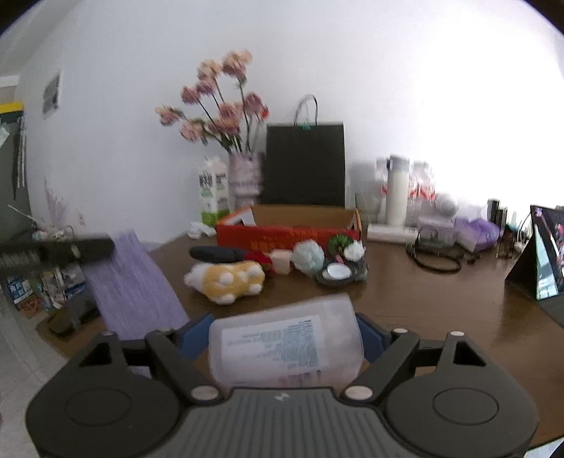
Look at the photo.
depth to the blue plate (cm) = blue plate not visible
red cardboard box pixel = (287, 234)
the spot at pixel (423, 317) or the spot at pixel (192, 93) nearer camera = spot at pixel (423, 317)
